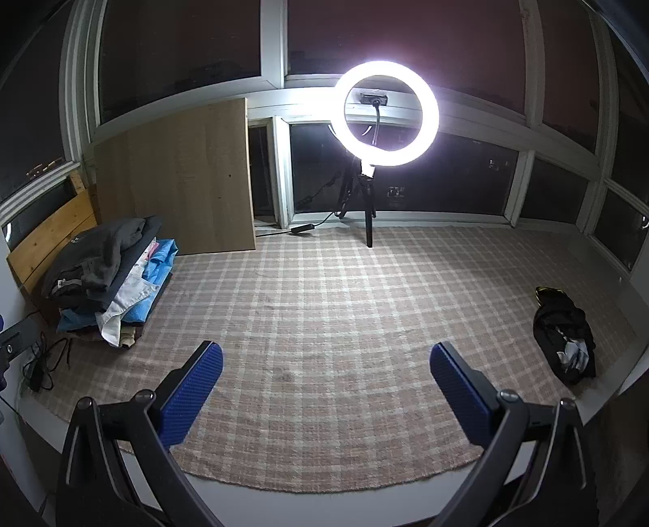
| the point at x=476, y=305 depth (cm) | 47 |
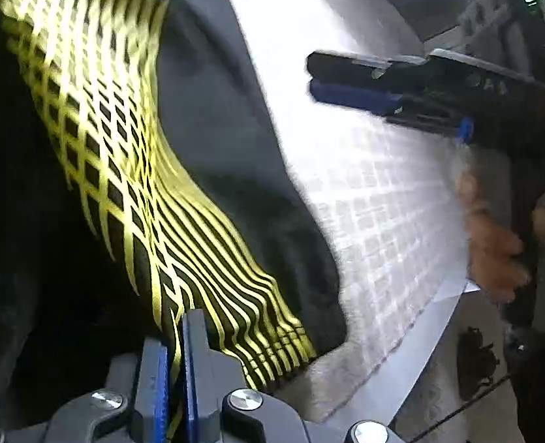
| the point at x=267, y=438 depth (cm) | 7 |
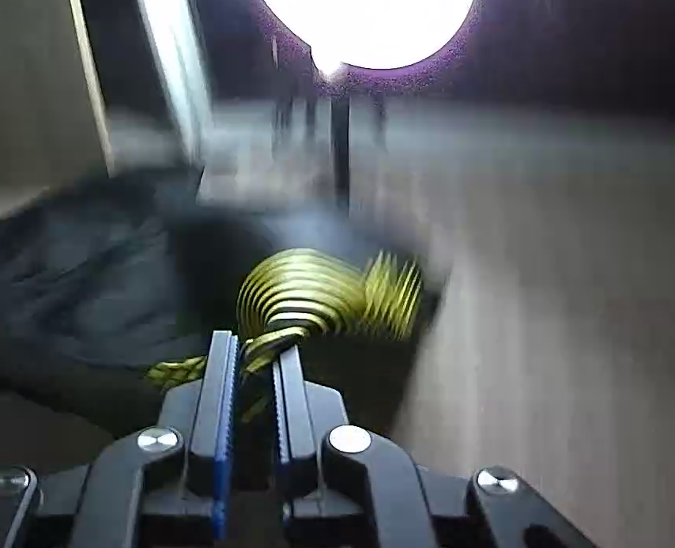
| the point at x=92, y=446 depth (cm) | 40 |
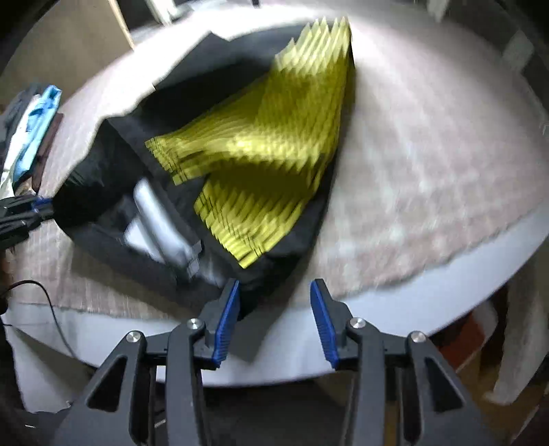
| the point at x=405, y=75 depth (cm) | 23 |
